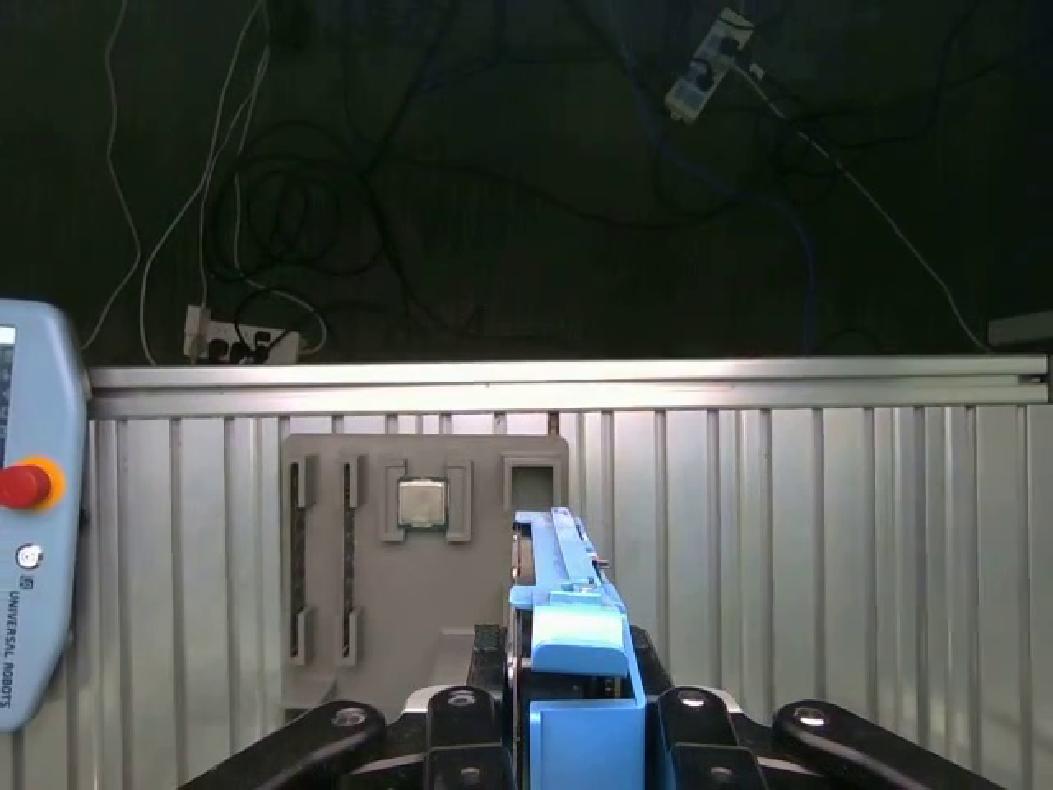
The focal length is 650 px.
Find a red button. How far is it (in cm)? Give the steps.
Position in the image: (23, 484)
Endpoints: (25, 466), (25, 507)
Size in the image = 507 - 466 = 41 px
Actual size ~ 2.7 cm
Distance = focal length * actual size / size in the image = 650 * 2.7 / 41 = 42.8 cm
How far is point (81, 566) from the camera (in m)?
0.472
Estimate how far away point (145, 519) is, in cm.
47.4
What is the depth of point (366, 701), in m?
0.471
